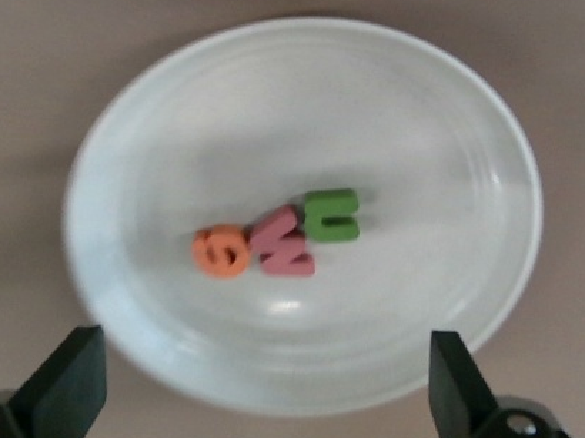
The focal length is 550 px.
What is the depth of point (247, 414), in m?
0.314
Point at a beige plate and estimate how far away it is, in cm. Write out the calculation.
Location: (447, 124)
Edge pixels: (64, 232), (541, 202)
Size in the image = sqrt((541 - 64)**2 + (232 - 202)**2) = 478 px
Actual size ~ 19.9 cm
Distance from the camera = focal length * actual size / size in the image = 550 * 19.9 / 478 = 22.9 cm
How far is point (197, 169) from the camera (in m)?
0.241
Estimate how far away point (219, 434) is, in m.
0.319
